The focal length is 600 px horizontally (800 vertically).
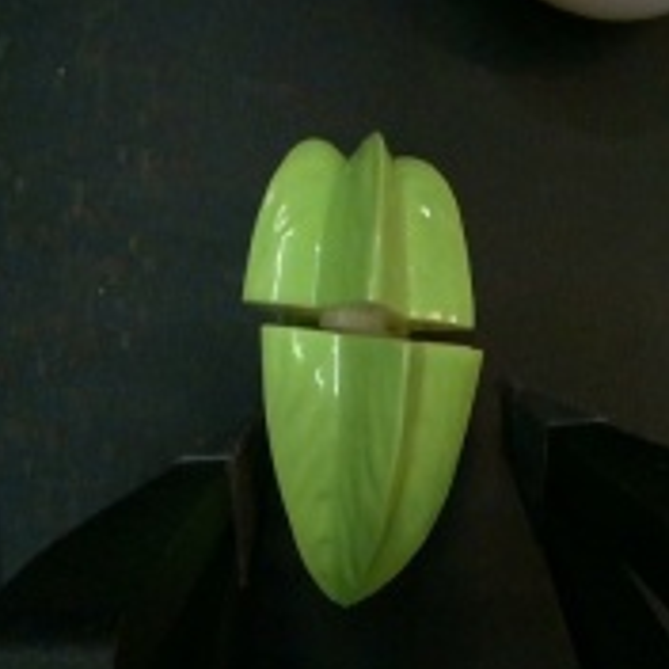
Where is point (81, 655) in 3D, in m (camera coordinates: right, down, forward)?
(-0.030, 0.028, 0.072)

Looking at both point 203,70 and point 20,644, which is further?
point 203,70

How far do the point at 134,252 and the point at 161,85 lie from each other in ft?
0.107

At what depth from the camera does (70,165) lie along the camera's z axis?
0.148m

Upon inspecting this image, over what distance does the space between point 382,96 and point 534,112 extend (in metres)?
0.043

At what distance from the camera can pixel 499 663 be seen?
152 mm

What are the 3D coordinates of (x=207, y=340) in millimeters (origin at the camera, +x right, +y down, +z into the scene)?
(-31, 1, 149)

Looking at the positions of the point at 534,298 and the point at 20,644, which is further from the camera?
the point at 534,298

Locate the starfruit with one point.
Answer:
(363, 355)

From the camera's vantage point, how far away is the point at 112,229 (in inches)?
5.85

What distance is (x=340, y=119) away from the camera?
0.157 m

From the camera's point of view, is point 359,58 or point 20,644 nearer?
point 20,644

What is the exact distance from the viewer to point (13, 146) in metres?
0.147

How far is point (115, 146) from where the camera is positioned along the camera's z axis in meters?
0.150

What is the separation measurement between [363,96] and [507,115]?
4.1 cm

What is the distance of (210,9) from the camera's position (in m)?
0.155

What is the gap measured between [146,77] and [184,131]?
0.045 feet

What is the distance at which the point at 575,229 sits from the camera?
163 millimetres
